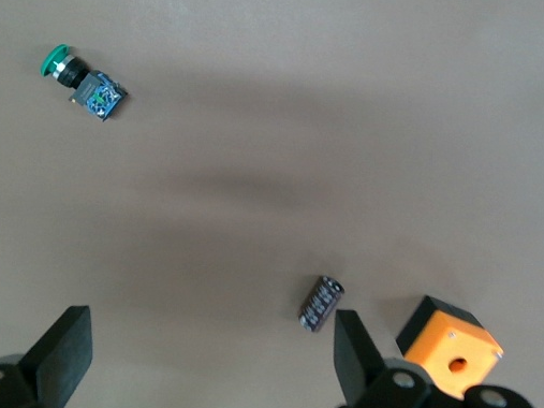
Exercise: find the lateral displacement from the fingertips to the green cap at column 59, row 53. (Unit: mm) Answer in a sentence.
The lateral move that lines the hand up with the green cap at column 59, row 53 is 165 mm left.
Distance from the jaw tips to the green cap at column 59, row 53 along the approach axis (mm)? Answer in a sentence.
In the gripper's forward direction, the gap from the tips to the green cap at column 59, row 53 measures 255 mm.
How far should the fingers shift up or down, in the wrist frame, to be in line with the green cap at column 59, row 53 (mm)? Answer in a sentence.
The vertical component of the green cap at column 59, row 53's offset from the gripper axis, in the wrist image, is 142 mm up.
